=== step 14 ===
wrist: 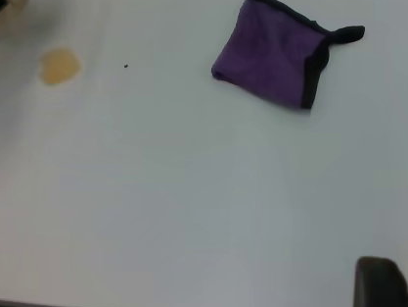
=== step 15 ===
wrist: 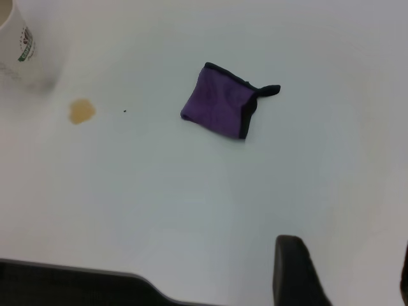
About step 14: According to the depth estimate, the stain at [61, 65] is 597 millimeters from the camera.
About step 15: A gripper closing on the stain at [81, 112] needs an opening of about 41 millimeters.
